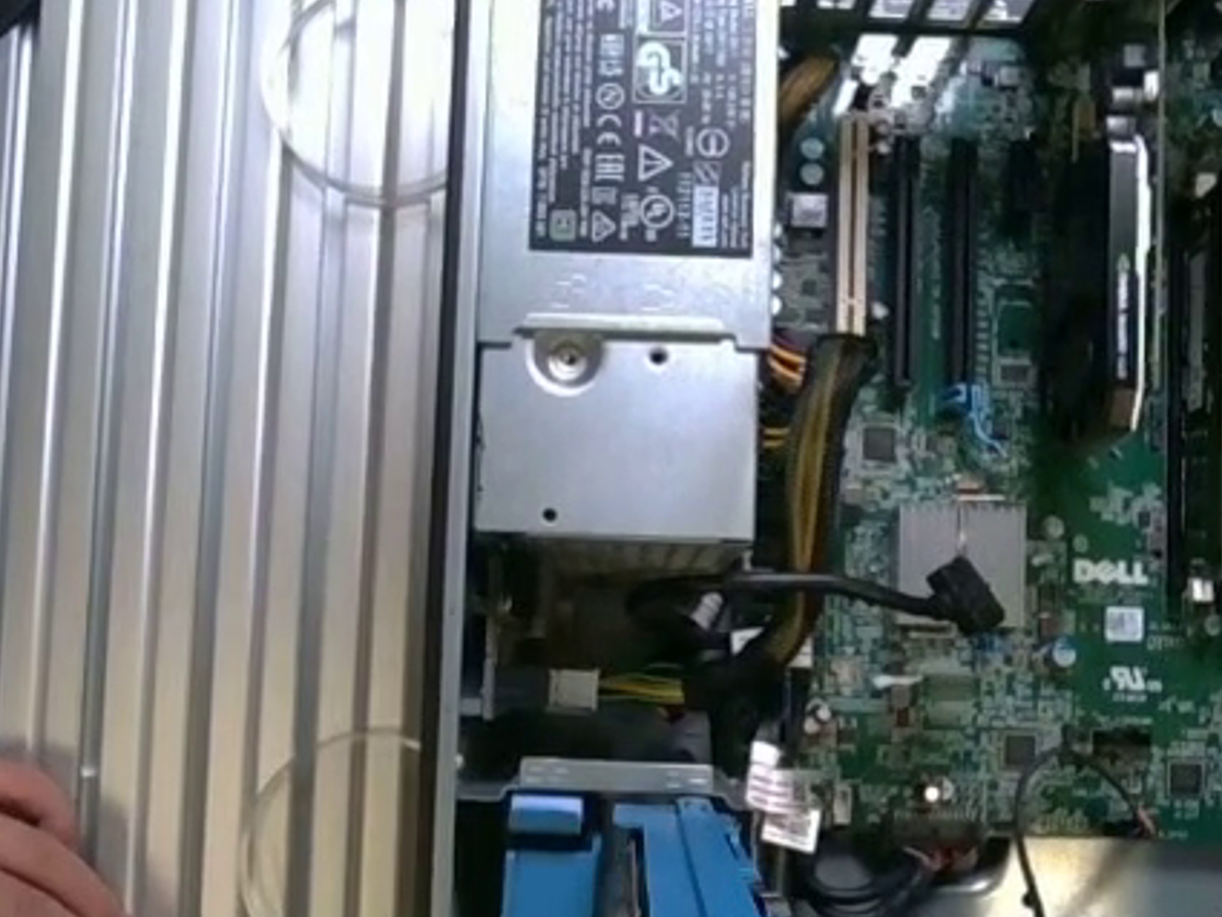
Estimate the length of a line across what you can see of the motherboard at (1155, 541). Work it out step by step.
Real span ≈ 26.3 cm
Edges: (1155, 18), (1155, 832)
Span in pixels = 832 − 18 = 814 px
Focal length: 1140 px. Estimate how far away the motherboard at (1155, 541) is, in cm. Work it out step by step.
Depth = focal length × real span ÷ span in pixels = 1140 × 26.3 ÷ 814 = 36.8 cm
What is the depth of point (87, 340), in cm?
43.2
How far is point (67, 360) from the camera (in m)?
0.43
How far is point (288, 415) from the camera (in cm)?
42.9
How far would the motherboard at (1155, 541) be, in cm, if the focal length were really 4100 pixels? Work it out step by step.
Depth = focal length × real span ÷ span in pixels = 4100 × 26.3 ÷ 814 = 132.5 cm
